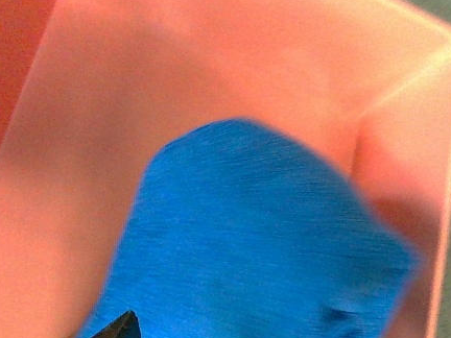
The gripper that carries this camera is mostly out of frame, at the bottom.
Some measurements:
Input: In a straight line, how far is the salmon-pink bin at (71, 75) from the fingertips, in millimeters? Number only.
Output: 244
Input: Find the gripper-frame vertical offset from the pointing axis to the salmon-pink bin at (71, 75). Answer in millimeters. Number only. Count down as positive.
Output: -25
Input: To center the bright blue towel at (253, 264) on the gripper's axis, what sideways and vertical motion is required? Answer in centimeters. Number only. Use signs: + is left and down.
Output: (+1.7, +3.8)
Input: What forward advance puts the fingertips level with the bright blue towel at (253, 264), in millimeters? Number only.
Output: 81
